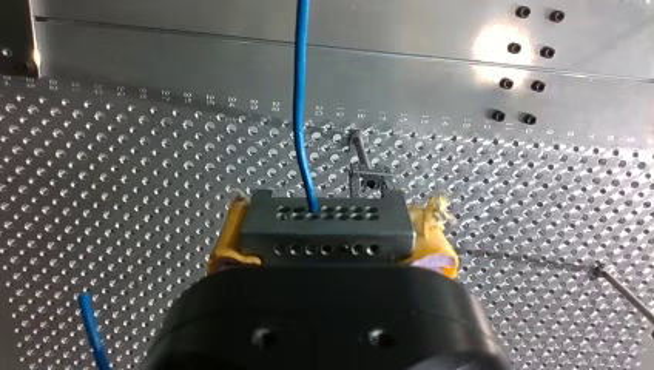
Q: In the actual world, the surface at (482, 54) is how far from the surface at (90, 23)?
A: The estimated distance from the surface at (90, 23) to the surface at (482, 54) is 0.343 m.
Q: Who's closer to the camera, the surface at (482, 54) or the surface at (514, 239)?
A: Of the surface at (482, 54) and the surface at (514, 239), the one in front from the camera's view is the surface at (482, 54).
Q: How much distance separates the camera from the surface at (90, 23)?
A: The surface at (90, 23) lies at roughly 0.399 m from the camera.
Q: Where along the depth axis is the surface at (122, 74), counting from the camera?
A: Measured from the camera, the surface at (122, 74) is 0.414 m away.
